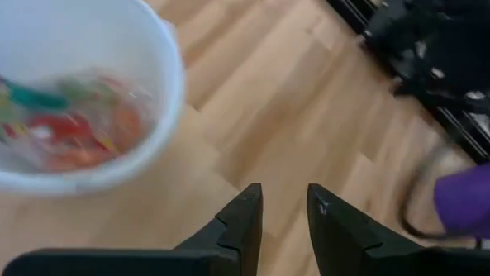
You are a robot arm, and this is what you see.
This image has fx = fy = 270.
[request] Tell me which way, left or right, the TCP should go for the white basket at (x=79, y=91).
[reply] Left.
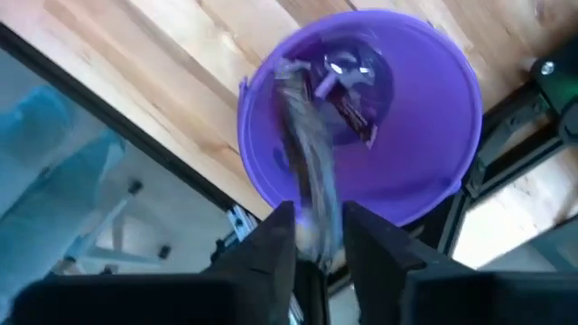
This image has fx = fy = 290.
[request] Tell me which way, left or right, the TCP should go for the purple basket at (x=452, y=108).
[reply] Right.
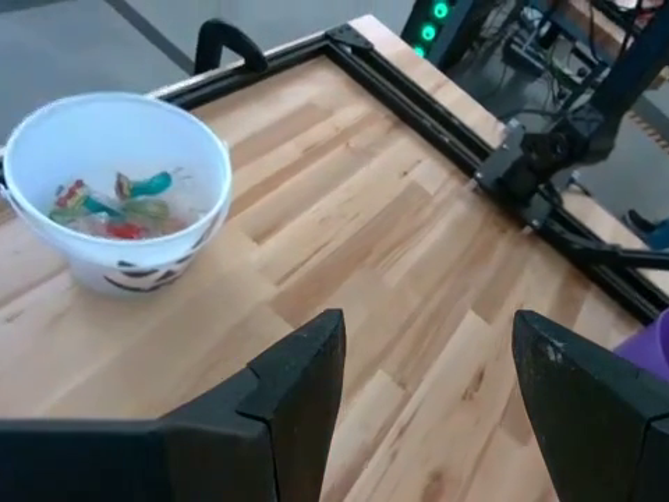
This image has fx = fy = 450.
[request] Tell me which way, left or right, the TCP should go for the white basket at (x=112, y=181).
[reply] Left.
